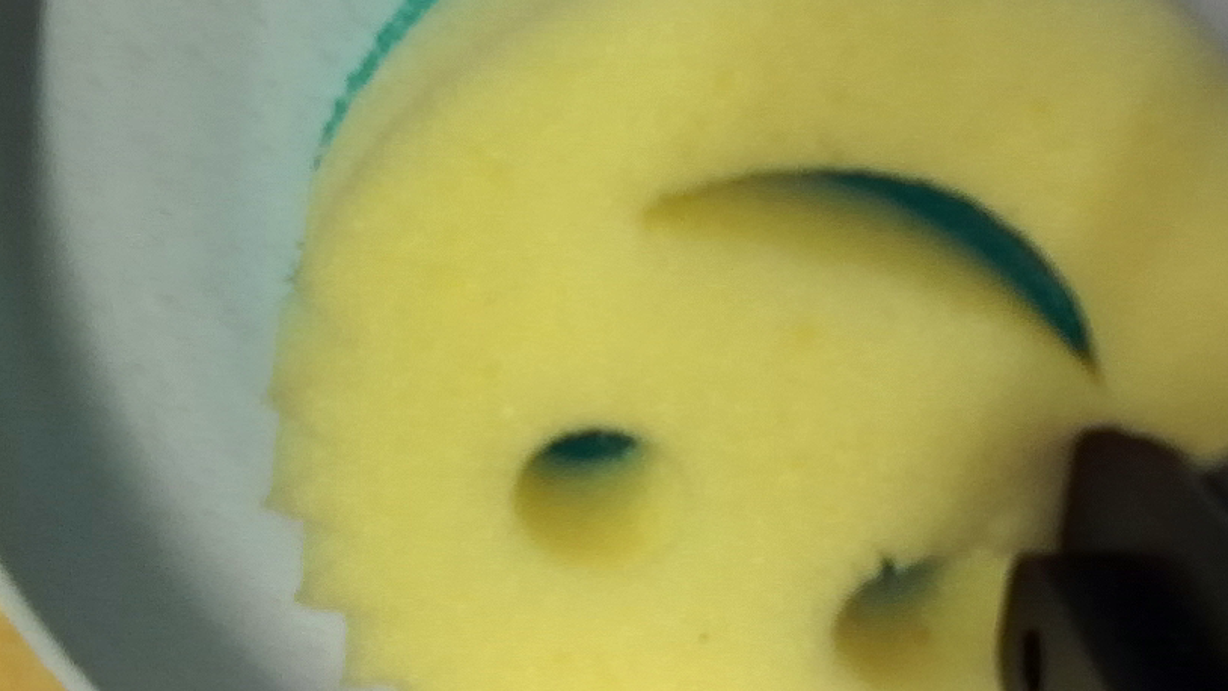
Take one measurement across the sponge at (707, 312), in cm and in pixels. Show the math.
Physical span ≈ 7.6 cm
Opposite edges: (362, 89), (1049, 534)
Apparent span = sqrt((1049 - 362)^2 + (534 - 89)^2) = 819 px
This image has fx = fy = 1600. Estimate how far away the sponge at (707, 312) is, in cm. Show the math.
Distance = focal length * physical span / apparent span = 1600 * 7.6 / 819 = 14.8 cm
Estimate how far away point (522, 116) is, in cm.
13.1
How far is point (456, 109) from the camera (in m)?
0.130
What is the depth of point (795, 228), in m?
0.138
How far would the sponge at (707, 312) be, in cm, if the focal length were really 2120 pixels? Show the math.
Distance = focal length * physical span / apparent span = 2120 * 7.6 / 819 = 19.7 cm
